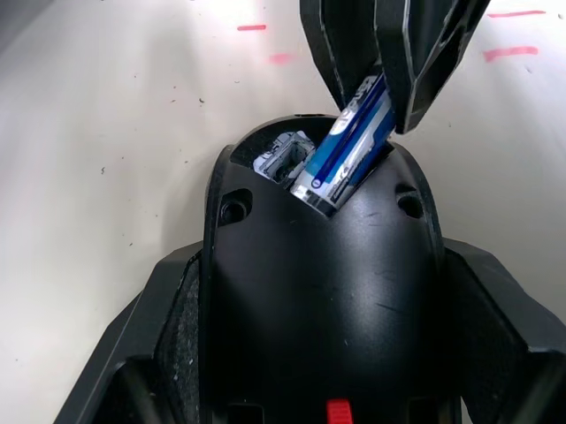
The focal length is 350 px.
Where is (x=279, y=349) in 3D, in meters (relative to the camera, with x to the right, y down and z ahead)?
(-0.001, 0.028, 0.072)

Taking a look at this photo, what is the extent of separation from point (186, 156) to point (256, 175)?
0.148 feet

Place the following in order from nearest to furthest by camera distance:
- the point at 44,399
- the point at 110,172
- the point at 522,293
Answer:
the point at 522,293 → the point at 44,399 → the point at 110,172

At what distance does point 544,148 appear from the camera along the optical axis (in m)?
0.119

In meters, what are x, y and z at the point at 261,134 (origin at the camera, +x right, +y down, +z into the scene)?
(-0.006, -0.021, 0.093)

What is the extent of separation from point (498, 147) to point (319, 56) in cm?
7.5

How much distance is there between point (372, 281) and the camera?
7.8 centimetres

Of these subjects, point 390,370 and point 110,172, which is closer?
point 390,370

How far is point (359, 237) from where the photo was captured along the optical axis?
8.1cm

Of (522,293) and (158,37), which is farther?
(158,37)

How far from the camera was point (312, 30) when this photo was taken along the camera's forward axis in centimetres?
8.3

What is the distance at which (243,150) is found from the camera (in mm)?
91

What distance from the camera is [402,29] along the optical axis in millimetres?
68

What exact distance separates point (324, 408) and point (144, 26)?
15.5 centimetres

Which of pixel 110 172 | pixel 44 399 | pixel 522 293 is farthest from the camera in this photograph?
pixel 110 172

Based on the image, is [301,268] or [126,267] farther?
[126,267]

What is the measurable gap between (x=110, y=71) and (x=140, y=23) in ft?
0.088

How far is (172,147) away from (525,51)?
0.142 meters

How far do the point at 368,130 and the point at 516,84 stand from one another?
0.084m

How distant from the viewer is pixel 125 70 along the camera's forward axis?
0.136 meters

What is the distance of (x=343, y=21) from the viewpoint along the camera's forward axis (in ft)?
0.263

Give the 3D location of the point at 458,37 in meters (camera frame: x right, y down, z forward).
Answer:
(0.037, -0.037, 0.073)

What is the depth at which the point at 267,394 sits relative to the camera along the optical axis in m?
0.070
